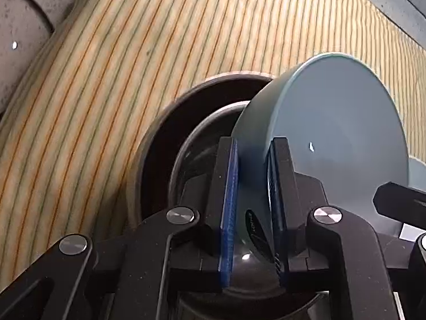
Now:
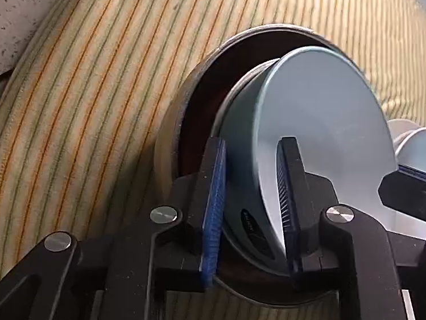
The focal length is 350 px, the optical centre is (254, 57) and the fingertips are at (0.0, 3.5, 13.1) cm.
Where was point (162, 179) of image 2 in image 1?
[132, 216]
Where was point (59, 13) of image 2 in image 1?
[42, 61]
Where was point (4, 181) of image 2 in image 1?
out of view
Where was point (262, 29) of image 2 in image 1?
[225, 76]
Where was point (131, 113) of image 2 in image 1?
[108, 153]
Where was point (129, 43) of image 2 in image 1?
[106, 88]
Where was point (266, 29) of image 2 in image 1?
[228, 76]
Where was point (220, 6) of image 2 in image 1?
[190, 49]
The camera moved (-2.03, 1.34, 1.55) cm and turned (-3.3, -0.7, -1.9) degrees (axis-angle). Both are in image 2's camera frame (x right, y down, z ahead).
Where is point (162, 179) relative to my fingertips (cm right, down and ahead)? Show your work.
In image 1: (132, 216)
Lens distortion: too large to triangulate
Estimated depth ≈ 13.2 cm
Right of the camera ≈ -3.7 cm
Down from the camera ≈ 4.9 cm
From the fingertips = (right, down, depth) − fingertips = (-3.7, 4.9, 13.2) − (0.0, 3.5, 13.1) = (-3.7, 1.4, 0.1) cm
Between the fingers? maybe
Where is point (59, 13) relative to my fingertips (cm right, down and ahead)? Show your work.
In image 1: (42, 61)
Lens distortion: too large to triangulate
Estimated depth ≈ 18.5 cm
Right of the camera ≈ -11.7 cm
Down from the camera ≈ -2.6 cm
From the fingertips = (right, down, depth) − fingertips = (-11.7, -2.6, 18.5) − (0.0, 3.5, 13.1) = (-11.7, -6.1, 5.4) cm
Between the fingers? no
